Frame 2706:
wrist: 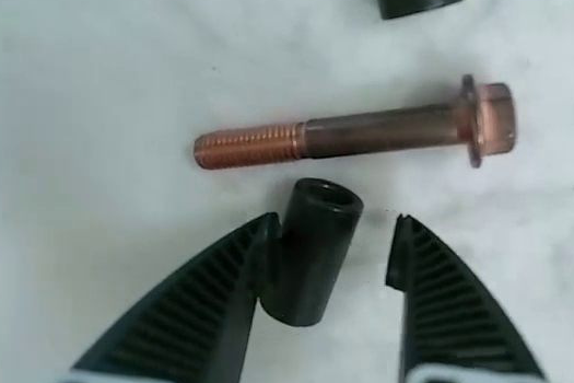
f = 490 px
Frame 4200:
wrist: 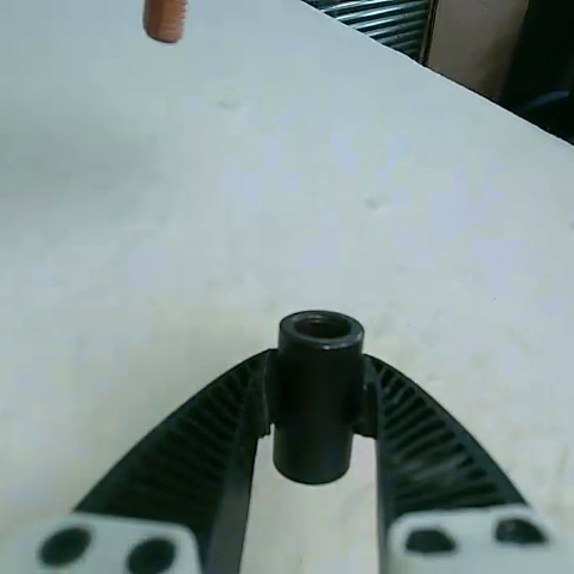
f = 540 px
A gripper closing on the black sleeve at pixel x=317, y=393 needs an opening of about 2 cm.
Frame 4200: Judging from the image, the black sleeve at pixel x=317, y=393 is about 4 cm long.
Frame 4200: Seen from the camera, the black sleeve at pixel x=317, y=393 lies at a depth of 13 cm.
